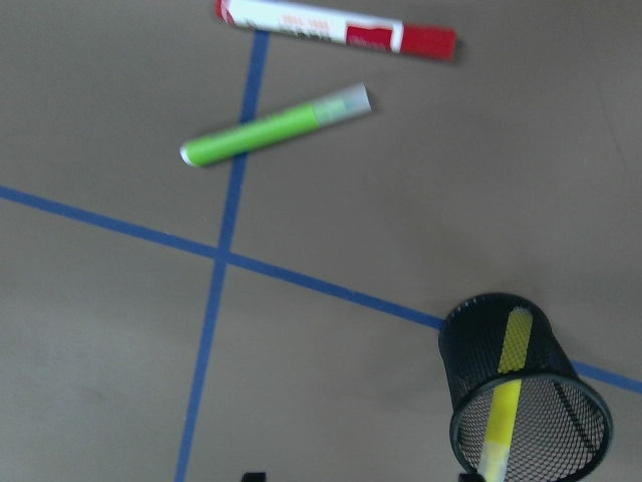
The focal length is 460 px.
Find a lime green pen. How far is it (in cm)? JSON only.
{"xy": [348, 102], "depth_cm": 29.4}
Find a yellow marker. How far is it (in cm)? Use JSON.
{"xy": [494, 461], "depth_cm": 28.3}
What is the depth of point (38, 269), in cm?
38.5
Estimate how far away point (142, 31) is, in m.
0.303
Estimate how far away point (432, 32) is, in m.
0.271
